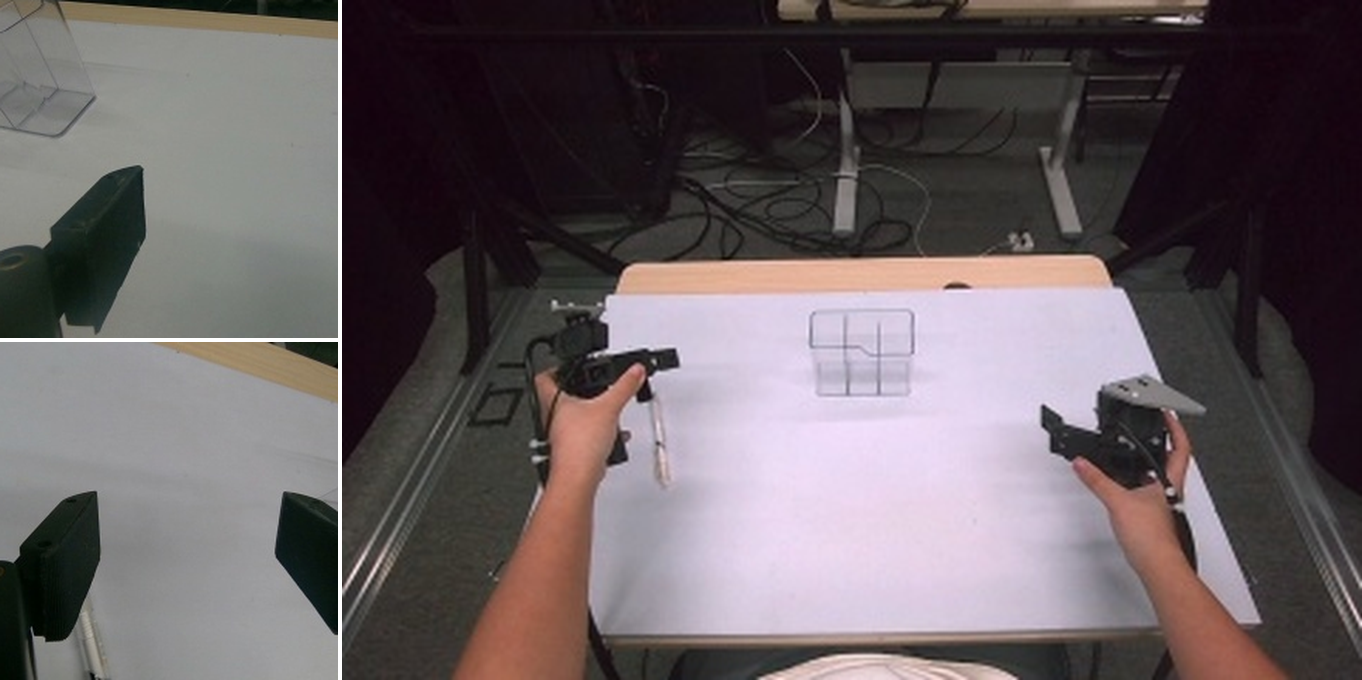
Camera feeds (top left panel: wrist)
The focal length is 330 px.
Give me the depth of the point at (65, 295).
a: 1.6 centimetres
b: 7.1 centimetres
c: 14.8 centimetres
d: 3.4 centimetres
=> b
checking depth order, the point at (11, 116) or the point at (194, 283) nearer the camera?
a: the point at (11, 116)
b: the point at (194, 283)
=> b
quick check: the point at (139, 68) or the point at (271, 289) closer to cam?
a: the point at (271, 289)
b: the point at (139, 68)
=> a
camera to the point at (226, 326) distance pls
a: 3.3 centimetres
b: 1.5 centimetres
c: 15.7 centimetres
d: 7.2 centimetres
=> c
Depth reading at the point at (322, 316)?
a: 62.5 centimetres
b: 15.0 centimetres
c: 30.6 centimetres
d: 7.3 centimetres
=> b
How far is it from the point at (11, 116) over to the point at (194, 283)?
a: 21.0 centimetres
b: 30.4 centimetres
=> a
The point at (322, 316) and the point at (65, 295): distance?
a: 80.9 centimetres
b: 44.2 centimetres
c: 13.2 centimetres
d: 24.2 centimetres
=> c
